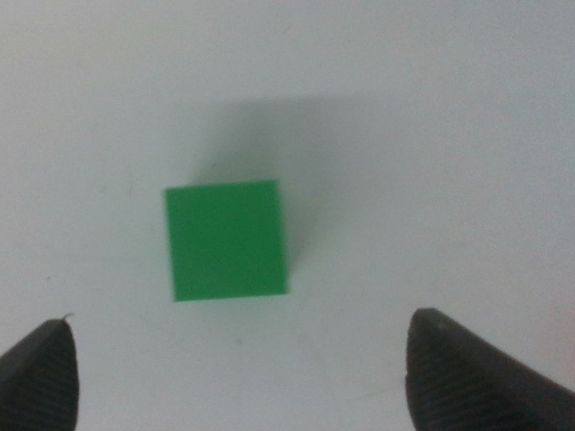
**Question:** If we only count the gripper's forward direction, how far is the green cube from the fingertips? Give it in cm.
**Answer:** Something like 10.4 cm.

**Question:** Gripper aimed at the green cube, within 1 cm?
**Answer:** No.

